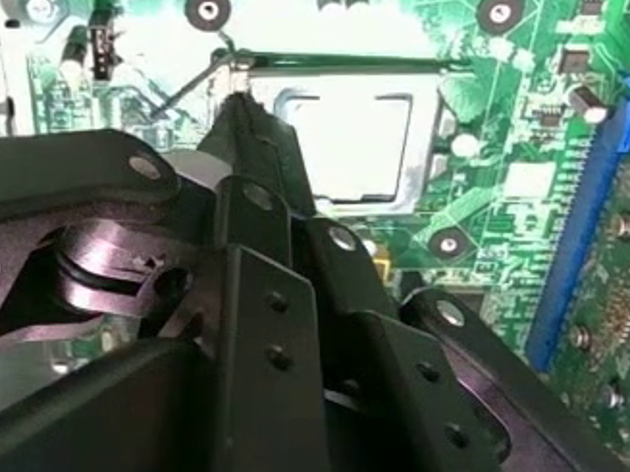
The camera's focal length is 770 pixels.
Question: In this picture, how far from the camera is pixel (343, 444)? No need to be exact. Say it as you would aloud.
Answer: nine centimetres

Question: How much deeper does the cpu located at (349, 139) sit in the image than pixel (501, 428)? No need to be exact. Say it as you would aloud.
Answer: ten centimetres

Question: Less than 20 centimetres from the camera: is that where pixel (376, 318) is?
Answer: yes

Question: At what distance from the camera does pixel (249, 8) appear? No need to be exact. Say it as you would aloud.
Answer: nineteen centimetres

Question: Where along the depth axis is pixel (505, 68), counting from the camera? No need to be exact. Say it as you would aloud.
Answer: twenty-one centimetres

